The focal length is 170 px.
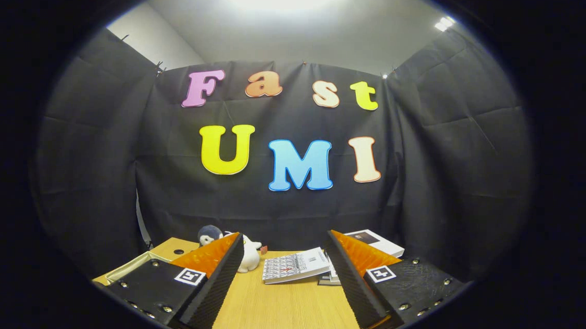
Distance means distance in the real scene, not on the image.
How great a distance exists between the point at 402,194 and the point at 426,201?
7.54 inches

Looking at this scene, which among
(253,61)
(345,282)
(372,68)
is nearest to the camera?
(345,282)

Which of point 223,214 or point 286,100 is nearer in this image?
point 223,214

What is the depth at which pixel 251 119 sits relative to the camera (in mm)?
952

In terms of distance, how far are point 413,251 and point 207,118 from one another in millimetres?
1489

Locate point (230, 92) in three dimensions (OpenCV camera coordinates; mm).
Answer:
(-394, -541, 954)

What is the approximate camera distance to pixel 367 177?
94.8 centimetres

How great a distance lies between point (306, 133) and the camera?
3.179 feet

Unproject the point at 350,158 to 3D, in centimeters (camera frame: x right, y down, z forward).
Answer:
(34.1, -4.0, 96.9)

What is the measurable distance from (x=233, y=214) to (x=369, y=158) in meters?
0.88

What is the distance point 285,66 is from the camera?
1024mm

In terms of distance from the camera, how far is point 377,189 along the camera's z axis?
3.134ft

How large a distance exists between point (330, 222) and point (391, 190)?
1.442ft

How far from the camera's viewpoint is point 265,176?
0.92 m

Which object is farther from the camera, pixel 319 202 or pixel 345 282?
pixel 319 202

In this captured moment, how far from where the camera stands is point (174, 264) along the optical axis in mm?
66

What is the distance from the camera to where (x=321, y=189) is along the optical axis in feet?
3.08

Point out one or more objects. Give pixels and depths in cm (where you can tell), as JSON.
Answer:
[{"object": "dark lid panel", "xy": [364, 237], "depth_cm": 59.5}, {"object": "small plush penguin", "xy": [249, 254], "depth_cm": 55.2}, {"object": "tan box", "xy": [132, 265]}]
